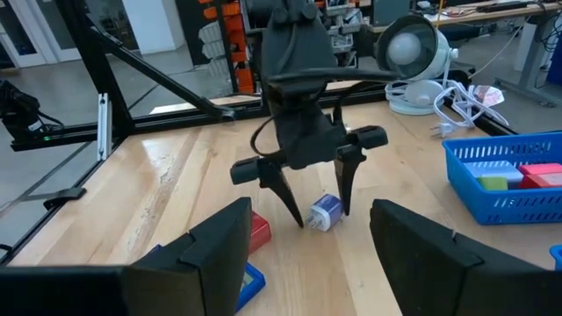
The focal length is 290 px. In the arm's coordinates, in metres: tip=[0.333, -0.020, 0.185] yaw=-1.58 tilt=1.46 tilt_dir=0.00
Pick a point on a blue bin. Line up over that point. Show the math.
Blue bin: at (529, 205)
Spot straight below the gripper: below the picture
Gap right in the picture ≈ 0.229 m
Gap up in the picture ≈ 0.148 m
Picture right, in the arm's axes = (cos(yaw), sin(yaw)) = (cos(-1.58), sin(-1.58)) = (-0.009, -1.000)
Picture up, in the arm's axes = (-sin(yaw), cos(yaw)) = (1.000, -0.009)
Move = gap right × picture right + gap up × picture up = 0.229 × (-0.009, -1.000) + 0.148 × (1.000, -0.009) = (0.146, -0.230) m
Goal = tip + move = (0.333, -0.020) + (0.146, -0.230) = (0.479, -0.250) m
Length of the move = √(0.146² + (-0.230)²) = 0.272 m
Lined up before the move (within 0.02 m)? 0.272 ≥ 0.02, so no
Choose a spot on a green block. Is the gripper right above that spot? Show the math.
Green block: at (494, 183)
Spot straight below the gripper: below the picture
Gap right in the picture ≈ 0.209 m
Gap up in the picture ≈ 0.176 m
Picture right, in the arm's axes = (cos(yaw), sin(yaw)) = (cos(-1.58), sin(-1.58)) = (-0.009, -1.000)
Picture up, in the arm's axes = (-sin(yaw), cos(yaw)) = (1.000, -0.009)
Move = gap right × picture right + gap up × picture up = 0.209 × (-0.009, -1.000) + 0.176 × (1.000, -0.009) = (0.174, -0.211) m
Goal = tip + move = (0.333, -0.020) + (0.174, -0.211) = (0.507, -0.231) m
Length of the move = √(0.174² + (-0.211)²) = 0.273 m
Lined up (within 0.02 m)? 0.273 ≥ 0.02, so no
